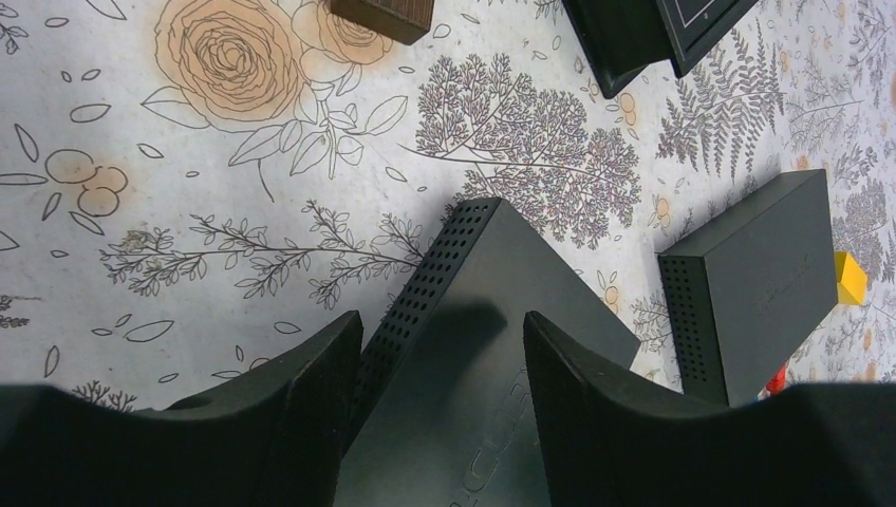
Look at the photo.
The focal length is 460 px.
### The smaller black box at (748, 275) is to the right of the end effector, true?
yes

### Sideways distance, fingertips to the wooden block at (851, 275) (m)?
Roughly 0.301 metres right for the wooden block at (851, 275).

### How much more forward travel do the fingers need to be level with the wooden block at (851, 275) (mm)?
The wooden block at (851, 275): 124 millimetres.

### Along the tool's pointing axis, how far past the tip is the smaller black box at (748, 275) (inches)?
Looks like 2.8 inches.

